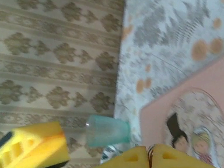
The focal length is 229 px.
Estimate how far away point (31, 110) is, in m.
0.653
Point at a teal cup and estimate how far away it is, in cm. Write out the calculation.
Pixel: (107, 130)
Edges: (85, 131), (130, 131)
Apparent size = 130 − 85 = 45 px
Real size ≈ 11.2 cm
Depth = focal length × real size / apparent size = 229 × 11.2 / 45 = 57.0 cm
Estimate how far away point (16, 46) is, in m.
0.655
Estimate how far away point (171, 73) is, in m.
0.478
